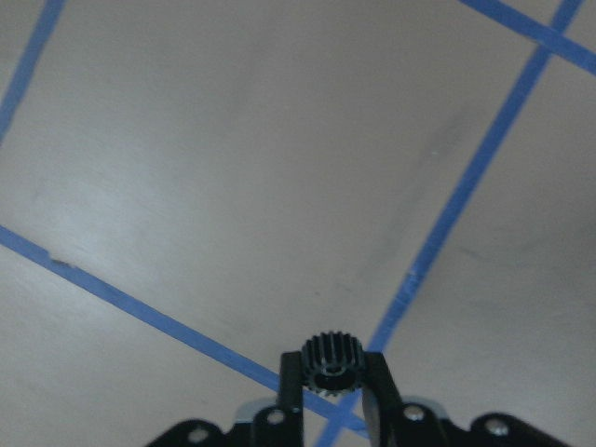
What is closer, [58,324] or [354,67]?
[354,67]

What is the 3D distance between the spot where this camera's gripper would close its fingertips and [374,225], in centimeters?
10.4

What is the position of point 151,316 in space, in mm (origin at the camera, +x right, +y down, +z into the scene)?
(-87, 54, 253)

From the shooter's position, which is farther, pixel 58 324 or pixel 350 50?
pixel 58 324

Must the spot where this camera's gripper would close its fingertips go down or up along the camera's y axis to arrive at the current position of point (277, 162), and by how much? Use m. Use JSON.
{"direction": "up", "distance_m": 0.092}

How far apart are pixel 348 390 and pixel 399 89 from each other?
15.9 centimetres

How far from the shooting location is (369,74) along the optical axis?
23.4 cm

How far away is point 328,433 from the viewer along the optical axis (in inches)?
10.10

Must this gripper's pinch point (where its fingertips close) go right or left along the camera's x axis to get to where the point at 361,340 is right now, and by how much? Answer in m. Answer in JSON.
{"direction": "right", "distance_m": 0.024}

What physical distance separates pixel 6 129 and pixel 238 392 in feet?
0.661

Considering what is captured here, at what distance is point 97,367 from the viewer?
258mm

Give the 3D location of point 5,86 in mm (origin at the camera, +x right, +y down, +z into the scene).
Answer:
(-166, -77, 242)

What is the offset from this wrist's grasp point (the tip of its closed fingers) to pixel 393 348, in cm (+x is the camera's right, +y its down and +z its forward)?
(4.2, 1.5, 9.0)

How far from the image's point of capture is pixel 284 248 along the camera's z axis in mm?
246

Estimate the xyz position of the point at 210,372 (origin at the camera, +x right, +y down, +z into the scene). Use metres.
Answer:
(-0.052, 0.088, 0.255)

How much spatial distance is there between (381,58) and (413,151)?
0.053 meters

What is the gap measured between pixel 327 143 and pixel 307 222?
0.147 ft

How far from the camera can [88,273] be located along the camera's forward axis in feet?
0.827

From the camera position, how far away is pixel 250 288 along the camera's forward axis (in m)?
0.249

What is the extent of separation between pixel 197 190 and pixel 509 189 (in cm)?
17.3

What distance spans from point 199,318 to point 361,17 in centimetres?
19.0

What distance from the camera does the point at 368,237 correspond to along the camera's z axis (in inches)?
9.59

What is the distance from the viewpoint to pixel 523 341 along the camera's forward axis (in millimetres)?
246

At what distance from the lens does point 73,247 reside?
0.251 metres
